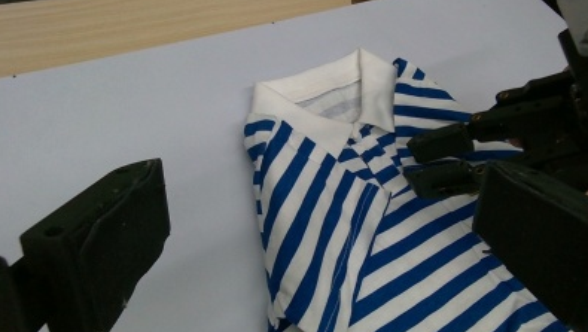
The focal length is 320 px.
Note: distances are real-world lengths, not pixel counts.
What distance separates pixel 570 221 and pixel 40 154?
0.249 m

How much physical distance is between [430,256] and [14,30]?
1.182 ft

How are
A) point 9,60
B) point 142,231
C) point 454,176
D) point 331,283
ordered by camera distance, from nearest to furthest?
point 142,231
point 331,283
point 454,176
point 9,60

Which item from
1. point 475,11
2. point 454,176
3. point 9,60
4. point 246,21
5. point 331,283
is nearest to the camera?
point 331,283

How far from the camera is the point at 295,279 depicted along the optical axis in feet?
0.549

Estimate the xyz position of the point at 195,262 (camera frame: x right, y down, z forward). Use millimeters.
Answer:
(-56, 56, 186)

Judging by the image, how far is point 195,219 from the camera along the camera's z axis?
7.77 inches

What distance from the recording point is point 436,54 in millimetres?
326

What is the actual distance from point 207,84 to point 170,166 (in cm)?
7.5

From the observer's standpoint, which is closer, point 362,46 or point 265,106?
point 265,106

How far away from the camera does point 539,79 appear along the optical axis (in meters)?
0.199

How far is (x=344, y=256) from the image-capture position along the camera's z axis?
196 millimetres

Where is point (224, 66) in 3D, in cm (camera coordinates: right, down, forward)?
(-5.6, -8.0, 26.1)

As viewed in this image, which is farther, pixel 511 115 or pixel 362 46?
pixel 362 46

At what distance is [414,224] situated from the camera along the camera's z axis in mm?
226

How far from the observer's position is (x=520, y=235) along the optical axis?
7.6 cm

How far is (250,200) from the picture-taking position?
21.1 centimetres

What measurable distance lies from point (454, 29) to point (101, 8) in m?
0.355

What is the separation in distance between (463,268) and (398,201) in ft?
0.207

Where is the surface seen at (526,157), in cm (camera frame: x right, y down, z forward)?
(12.8, -0.5, 17.4)

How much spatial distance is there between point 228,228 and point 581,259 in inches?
6.66

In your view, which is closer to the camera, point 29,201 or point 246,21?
point 29,201

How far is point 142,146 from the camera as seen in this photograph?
21.3 centimetres
